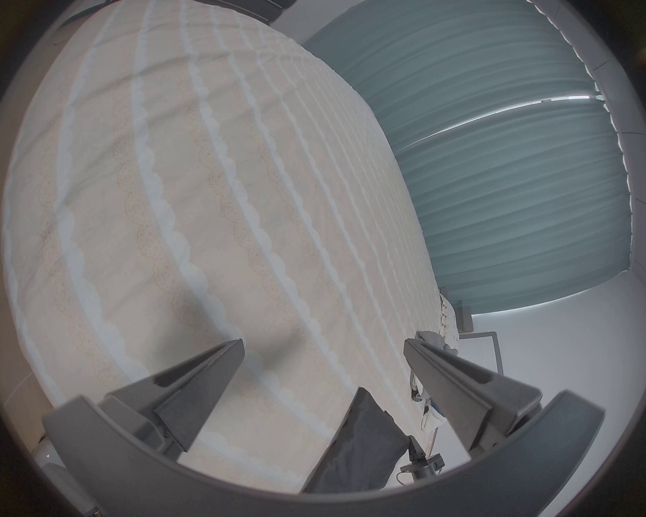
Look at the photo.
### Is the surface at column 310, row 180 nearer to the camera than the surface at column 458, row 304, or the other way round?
surface at column 310, row 180

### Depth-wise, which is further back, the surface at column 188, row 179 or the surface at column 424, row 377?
surface at column 188, row 179

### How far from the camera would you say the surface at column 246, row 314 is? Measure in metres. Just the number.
0.144

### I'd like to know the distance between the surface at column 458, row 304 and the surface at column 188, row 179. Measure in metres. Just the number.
2.139

